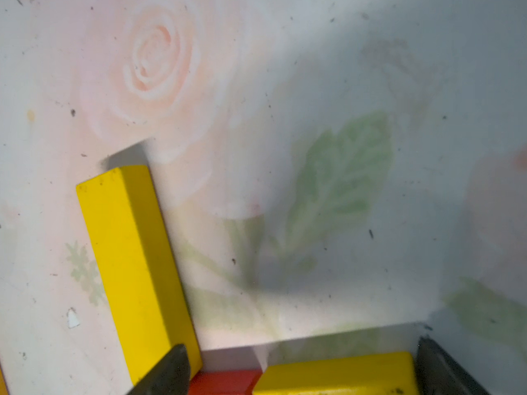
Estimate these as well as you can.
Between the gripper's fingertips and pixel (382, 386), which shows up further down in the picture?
pixel (382, 386)
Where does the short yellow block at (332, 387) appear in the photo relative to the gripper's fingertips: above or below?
below
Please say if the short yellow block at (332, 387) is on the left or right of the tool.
right
